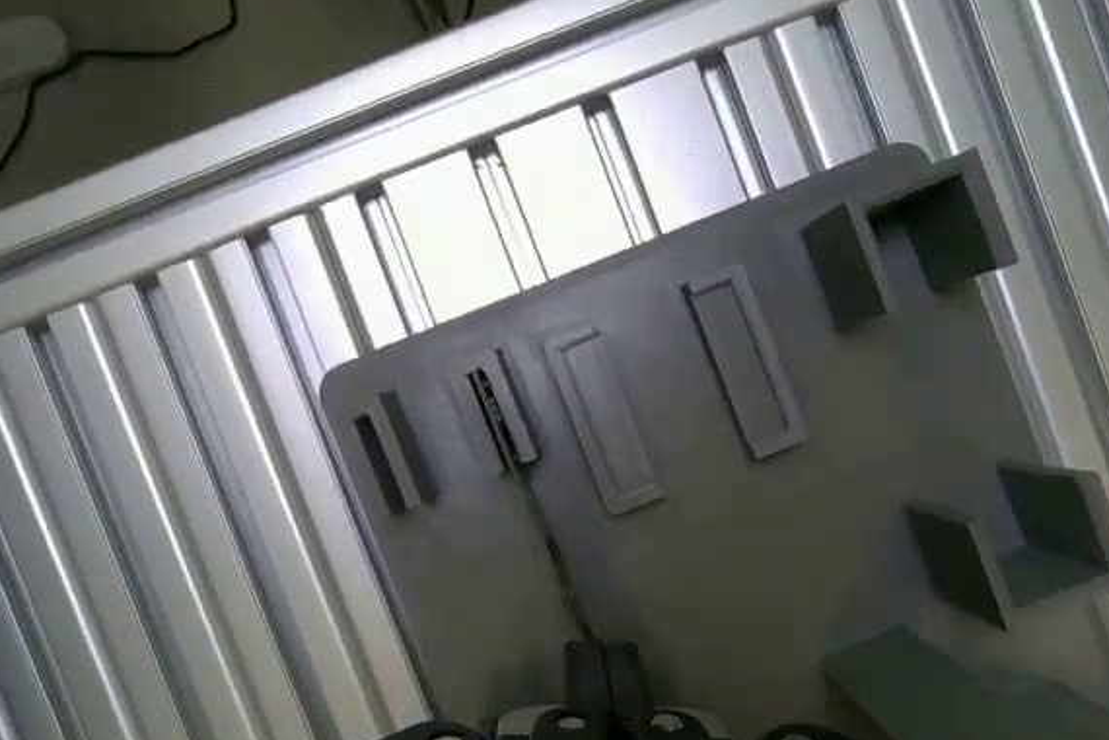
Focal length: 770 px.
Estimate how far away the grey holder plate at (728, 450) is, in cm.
24.6
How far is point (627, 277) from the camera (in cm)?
24.2
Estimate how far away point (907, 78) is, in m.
0.247
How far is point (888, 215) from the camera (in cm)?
23.4
